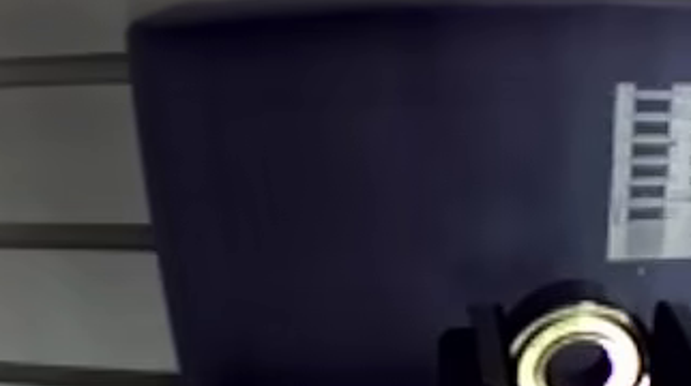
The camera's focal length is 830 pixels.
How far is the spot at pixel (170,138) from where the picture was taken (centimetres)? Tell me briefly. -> Approximately 20.7 cm.
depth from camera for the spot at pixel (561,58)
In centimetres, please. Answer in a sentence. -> Its depth is about 20.1 cm.
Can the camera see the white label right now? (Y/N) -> Y
